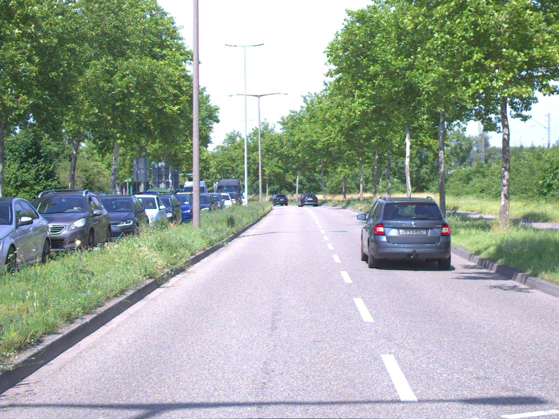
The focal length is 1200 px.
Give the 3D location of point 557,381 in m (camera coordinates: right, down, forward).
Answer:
(2.22, 1.36, 9.54)

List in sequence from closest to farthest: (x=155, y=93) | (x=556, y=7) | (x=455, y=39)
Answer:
(x=455, y=39) → (x=556, y=7) → (x=155, y=93)

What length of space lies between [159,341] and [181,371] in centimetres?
187

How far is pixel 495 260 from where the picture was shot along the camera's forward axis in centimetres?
2485

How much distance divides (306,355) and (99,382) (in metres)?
2.42

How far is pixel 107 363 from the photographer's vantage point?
32.9 ft

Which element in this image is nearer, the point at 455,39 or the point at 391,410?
the point at 391,410

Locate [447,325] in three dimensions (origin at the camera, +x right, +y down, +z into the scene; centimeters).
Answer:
(188, 129, 1343)

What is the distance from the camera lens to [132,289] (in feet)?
50.5

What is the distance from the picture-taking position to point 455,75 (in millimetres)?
38684

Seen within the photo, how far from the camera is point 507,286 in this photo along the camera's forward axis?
770 inches

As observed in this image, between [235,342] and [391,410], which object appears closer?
[391,410]

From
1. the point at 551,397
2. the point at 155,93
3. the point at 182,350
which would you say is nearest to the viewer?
the point at 551,397

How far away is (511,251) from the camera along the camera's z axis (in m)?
24.5

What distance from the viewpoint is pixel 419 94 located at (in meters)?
53.1

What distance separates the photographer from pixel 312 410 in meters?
8.12

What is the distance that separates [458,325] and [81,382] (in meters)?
5.80

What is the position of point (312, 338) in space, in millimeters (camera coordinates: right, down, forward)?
(327, 1287, 11985)

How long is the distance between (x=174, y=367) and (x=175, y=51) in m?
69.4

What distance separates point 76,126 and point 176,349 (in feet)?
165

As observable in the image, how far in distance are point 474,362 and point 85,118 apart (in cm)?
5170

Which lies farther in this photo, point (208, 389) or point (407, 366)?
point (407, 366)

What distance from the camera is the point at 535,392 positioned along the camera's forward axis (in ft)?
29.3
